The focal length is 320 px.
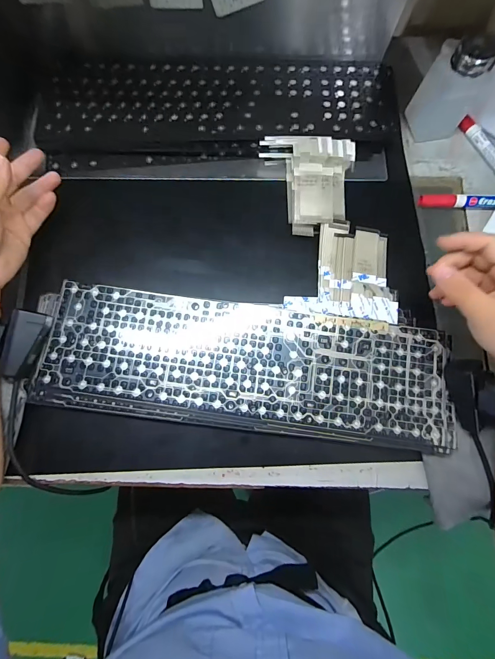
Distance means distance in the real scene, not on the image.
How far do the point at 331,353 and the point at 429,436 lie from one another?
129 millimetres

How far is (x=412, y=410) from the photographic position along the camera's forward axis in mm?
333

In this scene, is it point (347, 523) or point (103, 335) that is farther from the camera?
point (347, 523)

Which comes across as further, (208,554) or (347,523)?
(347,523)

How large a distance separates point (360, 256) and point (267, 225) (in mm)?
117

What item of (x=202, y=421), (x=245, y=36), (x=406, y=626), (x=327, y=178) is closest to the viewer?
(x=202, y=421)

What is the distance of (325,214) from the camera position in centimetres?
37.4

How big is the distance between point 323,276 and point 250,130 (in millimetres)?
204

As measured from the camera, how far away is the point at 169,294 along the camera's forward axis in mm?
362

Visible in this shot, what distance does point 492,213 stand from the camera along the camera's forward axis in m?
0.404

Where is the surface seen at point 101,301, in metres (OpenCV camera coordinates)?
(-0.163, -0.031, 0.353)

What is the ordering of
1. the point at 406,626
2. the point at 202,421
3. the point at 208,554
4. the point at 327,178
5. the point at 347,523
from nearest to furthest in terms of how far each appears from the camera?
the point at 202,421 → the point at 327,178 → the point at 208,554 → the point at 347,523 → the point at 406,626

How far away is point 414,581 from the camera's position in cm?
112.9

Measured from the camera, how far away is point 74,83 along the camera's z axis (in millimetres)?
417

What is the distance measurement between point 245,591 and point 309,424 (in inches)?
8.14

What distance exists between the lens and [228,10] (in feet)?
1.222

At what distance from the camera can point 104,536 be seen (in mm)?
523

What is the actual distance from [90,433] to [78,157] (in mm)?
349

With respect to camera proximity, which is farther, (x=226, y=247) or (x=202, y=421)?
(x=226, y=247)

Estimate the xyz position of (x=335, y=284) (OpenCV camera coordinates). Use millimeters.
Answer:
(101, -52, 366)

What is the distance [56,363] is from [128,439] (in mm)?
113

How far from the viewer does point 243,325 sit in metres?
0.348

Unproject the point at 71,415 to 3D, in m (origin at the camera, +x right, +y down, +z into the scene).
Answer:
(-0.185, 0.091, 0.333)
